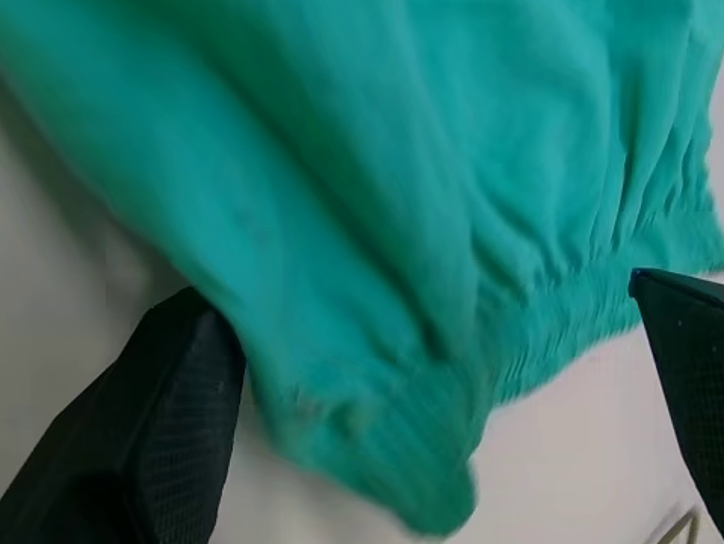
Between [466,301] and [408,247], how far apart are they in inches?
0.83

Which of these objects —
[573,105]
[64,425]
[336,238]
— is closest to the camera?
[64,425]

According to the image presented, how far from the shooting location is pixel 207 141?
72 mm

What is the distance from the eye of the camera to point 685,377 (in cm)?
8.4

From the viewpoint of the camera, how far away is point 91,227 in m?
0.077

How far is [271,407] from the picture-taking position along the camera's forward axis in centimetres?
8.7

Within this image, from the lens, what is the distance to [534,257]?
0.128 m

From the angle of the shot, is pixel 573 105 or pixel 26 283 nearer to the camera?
pixel 26 283

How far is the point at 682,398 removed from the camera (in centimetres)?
8.6

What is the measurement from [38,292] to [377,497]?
2.68 inches

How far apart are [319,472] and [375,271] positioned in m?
0.034

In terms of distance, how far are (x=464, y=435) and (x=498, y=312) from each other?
27mm

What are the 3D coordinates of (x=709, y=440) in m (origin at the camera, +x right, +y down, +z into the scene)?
(0.046, 0.022, 0.077)

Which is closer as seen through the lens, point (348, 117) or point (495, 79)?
point (348, 117)

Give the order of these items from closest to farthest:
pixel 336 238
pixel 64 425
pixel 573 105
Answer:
pixel 64 425, pixel 336 238, pixel 573 105

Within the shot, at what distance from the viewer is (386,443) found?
0.105m

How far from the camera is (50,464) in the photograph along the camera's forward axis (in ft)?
0.194

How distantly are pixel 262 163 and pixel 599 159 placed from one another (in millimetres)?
92

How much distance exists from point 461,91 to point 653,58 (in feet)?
0.230

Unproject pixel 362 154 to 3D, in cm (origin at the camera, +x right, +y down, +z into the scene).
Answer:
(0.0, -1.6, 8.1)

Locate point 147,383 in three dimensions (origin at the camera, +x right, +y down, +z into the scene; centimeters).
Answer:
(-2.3, 1.2, 6.7)

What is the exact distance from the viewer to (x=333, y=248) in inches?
3.45

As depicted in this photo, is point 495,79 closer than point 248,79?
No
